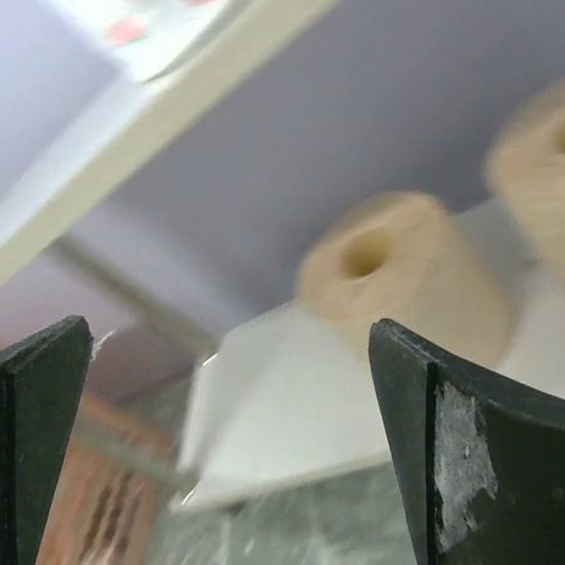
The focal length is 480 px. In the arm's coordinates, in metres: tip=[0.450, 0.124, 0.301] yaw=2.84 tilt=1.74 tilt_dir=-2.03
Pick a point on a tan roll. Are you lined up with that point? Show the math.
Tan roll: pixel (394, 260)
Going straight down, the gripper lands at: (525, 552)
Error right in the image ≈ 0.022 m, after correcting for the viewing angle (in raw pixels, the point is left of the landing spot)
Error up in the image ≈ 0.131 m
Image right, in the arm's axes = (cos(yaw), sin(yaw)) = (cos(2.84), sin(2.84)) = (-0.955, 0.297)
Image up, in the arm's axes = (-sin(yaw), cos(yaw)) = (-0.297, -0.955)
Move = error right · image right + error up · image up = 0.022 · (-0.955, 0.297) + 0.131 · (-0.297, -0.955) = (-0.060, -0.119) m
Target = tip + move = (0.450, 0.124) + (-0.060, -0.119) = (0.390, 0.005) m
Length of the move = √((-0.060)² + (-0.119)²) = 0.133 m
Lined up (within 0.02 m)? 0.133 ≥ 0.02, so no
